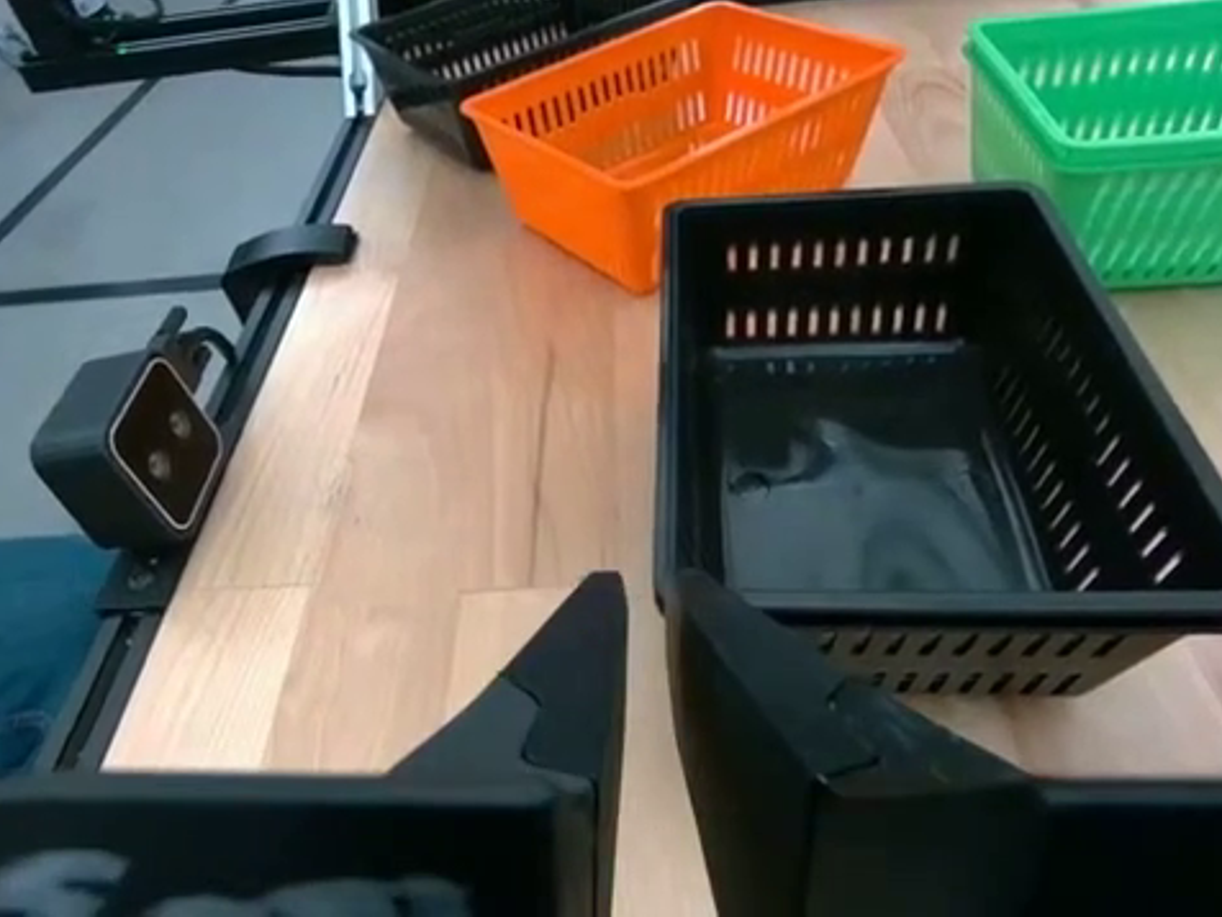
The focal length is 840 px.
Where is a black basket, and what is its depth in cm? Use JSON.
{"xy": [943, 484], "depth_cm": 24.2}
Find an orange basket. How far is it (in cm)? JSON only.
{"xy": [714, 106], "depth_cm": 41.6}
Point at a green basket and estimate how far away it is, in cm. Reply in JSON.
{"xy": [1182, 111], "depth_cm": 33.4}
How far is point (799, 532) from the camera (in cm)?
23.6
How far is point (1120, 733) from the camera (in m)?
0.189
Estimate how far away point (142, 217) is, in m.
2.286
